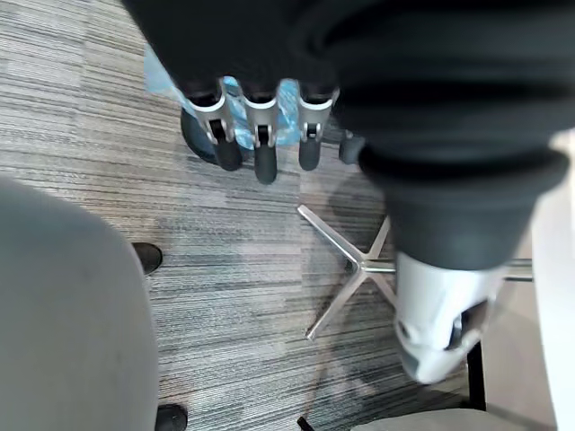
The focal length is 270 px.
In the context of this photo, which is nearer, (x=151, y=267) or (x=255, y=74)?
(x=255, y=74)

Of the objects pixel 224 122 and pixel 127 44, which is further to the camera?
pixel 127 44

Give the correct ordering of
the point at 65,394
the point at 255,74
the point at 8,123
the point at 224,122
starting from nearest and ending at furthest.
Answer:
the point at 255,74, the point at 65,394, the point at 224,122, the point at 8,123

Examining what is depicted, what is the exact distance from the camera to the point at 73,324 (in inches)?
3.95

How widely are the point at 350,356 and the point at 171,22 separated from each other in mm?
765

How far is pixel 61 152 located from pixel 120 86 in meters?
0.17

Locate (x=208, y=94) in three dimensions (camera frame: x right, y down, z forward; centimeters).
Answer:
(-3.4, -4.9, 10.4)

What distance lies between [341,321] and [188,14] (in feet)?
2.36

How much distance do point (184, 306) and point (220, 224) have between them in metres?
0.18

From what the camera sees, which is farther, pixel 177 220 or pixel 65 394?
pixel 177 220

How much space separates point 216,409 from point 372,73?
26.04 inches

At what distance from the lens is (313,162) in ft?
0.58

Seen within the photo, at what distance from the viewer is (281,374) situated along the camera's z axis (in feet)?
2.00

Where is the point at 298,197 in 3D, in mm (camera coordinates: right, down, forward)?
(6, -65, 682)

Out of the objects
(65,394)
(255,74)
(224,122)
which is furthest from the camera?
(224,122)

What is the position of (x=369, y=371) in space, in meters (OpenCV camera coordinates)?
(0.193, 0.393, 0.715)

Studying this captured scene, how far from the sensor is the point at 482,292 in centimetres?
5.2

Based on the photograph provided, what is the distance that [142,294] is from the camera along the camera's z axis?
5.77 inches

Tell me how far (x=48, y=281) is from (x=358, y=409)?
78.4 cm

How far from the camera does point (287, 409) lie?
1.996 feet

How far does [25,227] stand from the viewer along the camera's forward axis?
3.91 inches

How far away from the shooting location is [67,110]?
0.48 m

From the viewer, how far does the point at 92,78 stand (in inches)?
19.74
